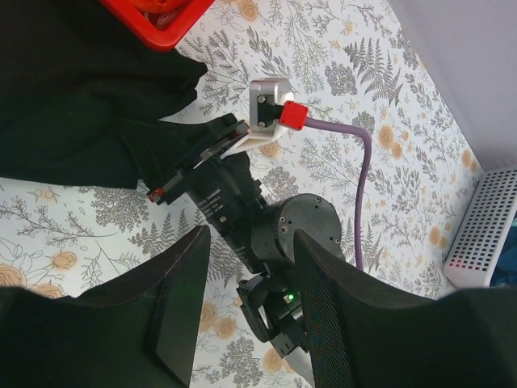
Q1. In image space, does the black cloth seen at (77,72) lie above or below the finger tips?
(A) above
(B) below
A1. A

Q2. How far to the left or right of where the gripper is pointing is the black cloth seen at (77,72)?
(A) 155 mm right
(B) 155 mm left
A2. B

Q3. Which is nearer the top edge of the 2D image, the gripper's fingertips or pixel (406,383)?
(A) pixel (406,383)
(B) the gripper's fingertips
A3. B

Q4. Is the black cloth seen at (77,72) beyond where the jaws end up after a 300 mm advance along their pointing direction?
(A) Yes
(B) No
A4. B

